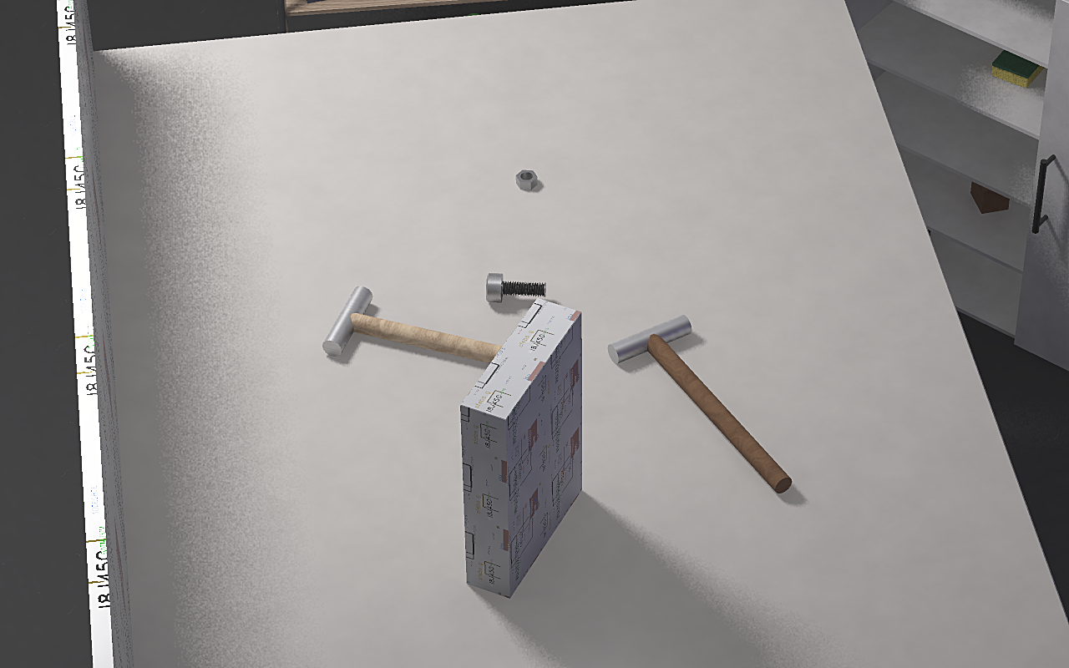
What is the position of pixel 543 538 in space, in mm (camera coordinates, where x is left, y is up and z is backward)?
(-10, -244, -3832)

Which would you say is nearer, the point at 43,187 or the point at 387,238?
the point at 387,238

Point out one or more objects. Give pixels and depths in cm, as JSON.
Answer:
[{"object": "bolt", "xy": [510, 288], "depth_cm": 415.7}, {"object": "nut", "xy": [526, 179], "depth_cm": 435.6}]

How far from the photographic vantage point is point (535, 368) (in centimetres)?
364.8

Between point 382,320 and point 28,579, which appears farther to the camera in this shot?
point 28,579

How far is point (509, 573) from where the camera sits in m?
3.756

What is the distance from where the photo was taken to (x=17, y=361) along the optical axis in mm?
5264

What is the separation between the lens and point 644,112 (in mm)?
4462

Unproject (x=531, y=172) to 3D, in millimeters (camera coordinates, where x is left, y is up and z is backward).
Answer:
(4, 219, -4346)

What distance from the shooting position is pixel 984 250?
17.118 feet

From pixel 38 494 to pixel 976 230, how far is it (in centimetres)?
157.6

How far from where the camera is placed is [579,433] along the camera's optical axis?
3.842m

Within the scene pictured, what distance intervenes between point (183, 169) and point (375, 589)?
0.838m

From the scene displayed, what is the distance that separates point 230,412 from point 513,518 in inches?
19.29

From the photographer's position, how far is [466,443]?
3642 mm

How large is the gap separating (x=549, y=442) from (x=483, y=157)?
2.454 feet

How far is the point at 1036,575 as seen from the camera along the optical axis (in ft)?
12.476
